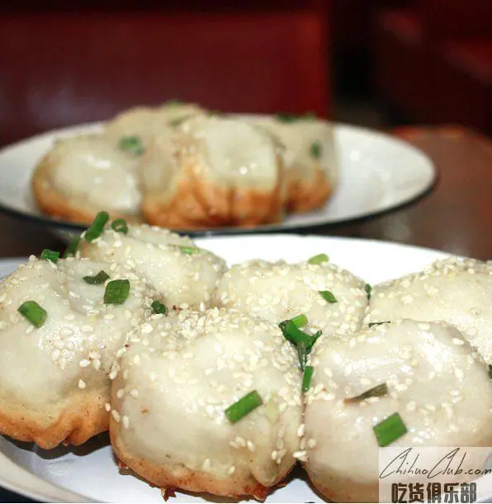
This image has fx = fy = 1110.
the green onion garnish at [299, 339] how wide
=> 0.012 m
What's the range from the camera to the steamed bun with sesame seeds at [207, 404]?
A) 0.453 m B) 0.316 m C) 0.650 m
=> B
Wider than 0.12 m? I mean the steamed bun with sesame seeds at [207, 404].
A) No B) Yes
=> A
